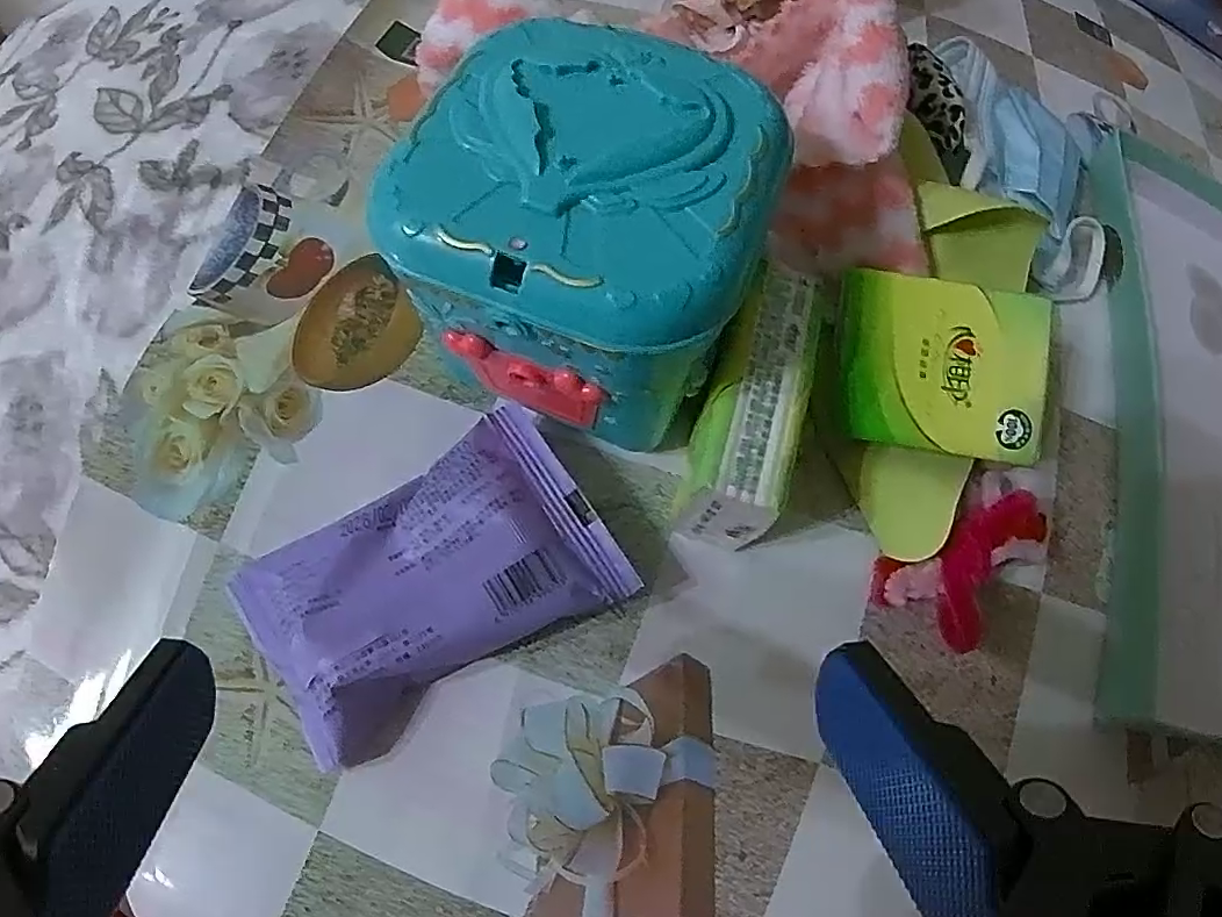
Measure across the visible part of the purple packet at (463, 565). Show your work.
Actual span ≈ 9.5 cm
Opposite edges: (282, 678), (581, 493)
Span in pixels = √((581 − 282)² + (678 − 493)²) = 352 px
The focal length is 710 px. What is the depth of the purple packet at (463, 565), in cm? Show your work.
Distance = focal length × actual span / span in pixels = 710 × 9.5 / 352 = 19.2 cm
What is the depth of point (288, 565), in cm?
18.8
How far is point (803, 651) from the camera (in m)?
0.179
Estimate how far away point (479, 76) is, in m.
0.145
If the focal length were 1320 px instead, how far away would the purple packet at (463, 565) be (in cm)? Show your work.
Distance = focal length × actual span / span in pixels = 1320 × 9.5 / 352 = 35.6 cm
